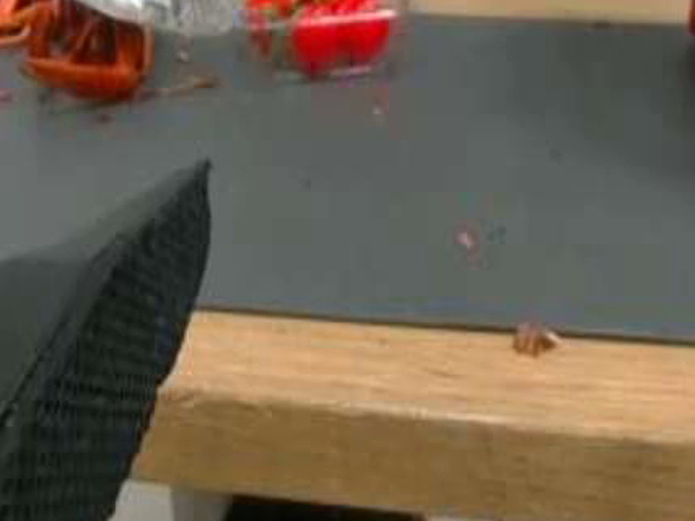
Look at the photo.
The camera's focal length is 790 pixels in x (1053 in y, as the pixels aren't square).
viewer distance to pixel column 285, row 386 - 0.201 m
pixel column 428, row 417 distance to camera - 0.187 m
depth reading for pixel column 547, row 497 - 0.184 m
